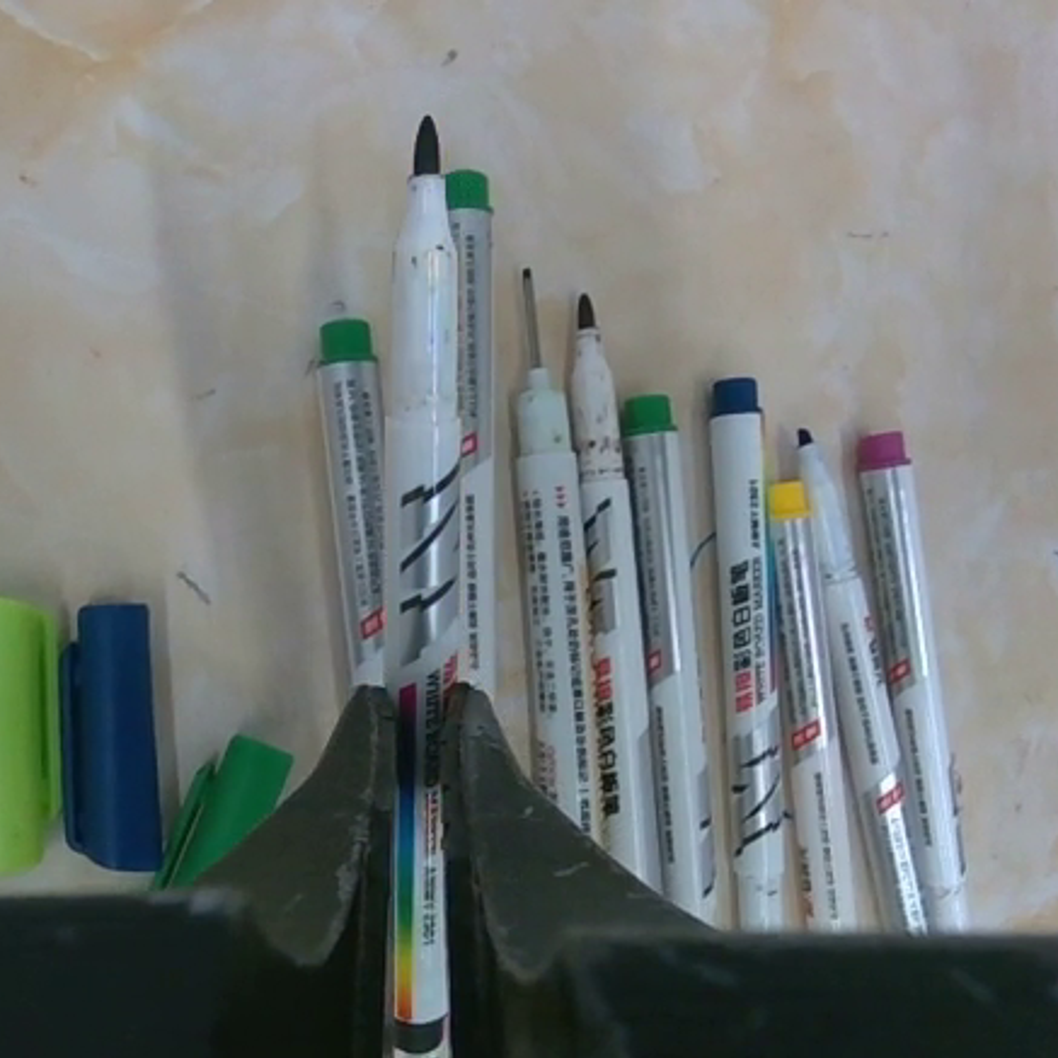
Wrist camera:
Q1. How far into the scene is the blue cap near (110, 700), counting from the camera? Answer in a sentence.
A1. The blue cap near (110, 700) appears at a camera distance of 16.1 centimeters.

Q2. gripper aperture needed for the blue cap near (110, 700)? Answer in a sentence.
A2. The blue cap near (110, 700) has a width of 1.4 centimeters.

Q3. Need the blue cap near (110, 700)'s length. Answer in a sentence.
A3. The estimated length of the blue cap near (110, 700) is 4.0 centimeters.

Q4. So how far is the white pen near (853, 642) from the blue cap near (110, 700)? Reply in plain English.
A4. Straight-line distance, the white pen near (853, 642) to the blue cap near (110, 700): 15.0 centimeters.

